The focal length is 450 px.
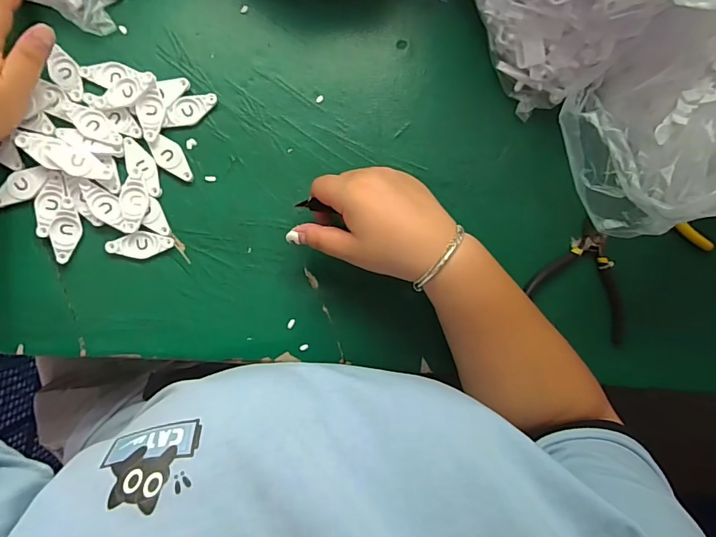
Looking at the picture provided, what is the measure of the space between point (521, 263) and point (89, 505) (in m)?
0.382

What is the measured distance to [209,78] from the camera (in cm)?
39.6

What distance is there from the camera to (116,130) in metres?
0.381

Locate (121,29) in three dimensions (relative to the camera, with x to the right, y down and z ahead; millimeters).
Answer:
(-204, -206, 386)

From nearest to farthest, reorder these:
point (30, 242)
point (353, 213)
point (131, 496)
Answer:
point (131, 496) → point (353, 213) → point (30, 242)

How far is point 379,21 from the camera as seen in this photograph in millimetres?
415

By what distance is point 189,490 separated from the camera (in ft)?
0.757

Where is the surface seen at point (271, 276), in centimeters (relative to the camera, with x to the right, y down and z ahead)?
(-7.8, 0.7, 40.7)

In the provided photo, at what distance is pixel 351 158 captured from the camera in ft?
1.355

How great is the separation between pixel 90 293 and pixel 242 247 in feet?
0.446

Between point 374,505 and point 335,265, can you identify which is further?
point 335,265

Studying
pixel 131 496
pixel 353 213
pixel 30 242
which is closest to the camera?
pixel 131 496

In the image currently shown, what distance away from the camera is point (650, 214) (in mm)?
329

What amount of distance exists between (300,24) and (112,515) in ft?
1.297

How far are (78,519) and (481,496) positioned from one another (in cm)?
20.5

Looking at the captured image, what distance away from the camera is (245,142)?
1.320 ft

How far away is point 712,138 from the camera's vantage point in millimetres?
351

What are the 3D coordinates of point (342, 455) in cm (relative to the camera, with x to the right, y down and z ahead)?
(-0.9, 10.6, 25.3)

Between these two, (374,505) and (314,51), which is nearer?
(374,505)

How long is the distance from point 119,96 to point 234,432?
29.9cm

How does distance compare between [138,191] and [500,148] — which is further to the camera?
[500,148]

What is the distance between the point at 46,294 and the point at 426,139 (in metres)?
0.364

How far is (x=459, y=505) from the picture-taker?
24.1 cm
